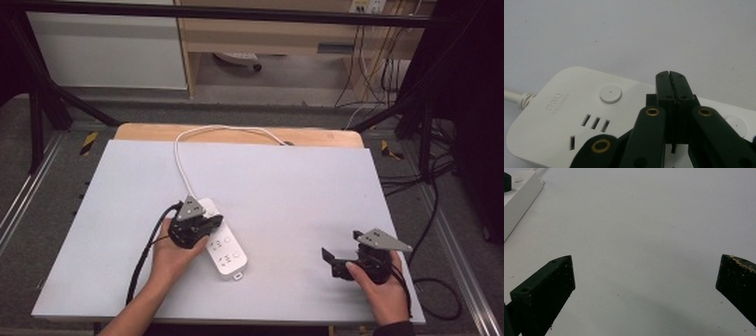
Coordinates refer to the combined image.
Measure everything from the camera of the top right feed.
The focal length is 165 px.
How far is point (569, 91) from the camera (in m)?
0.111
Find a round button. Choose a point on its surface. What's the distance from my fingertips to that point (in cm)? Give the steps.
Where the fingertips would meet: pixel (666, 87), depth ≈ 11.4 cm
Round button: pixel (610, 94), depth ≈ 11.0 cm
Ahead = object depth − fingertip depth = 11.0 − 11.4 = -0.4 cm
Right of the fingertips ≈ -3.7 cm
Down from the fingertips ≈ 0.4 cm
Total distance = √(ahead² + right² + down²) = √((-0.4)² + (-3.7)² + 0.4²) = 3.7 cm
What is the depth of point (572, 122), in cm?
9.8
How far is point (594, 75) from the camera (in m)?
0.121
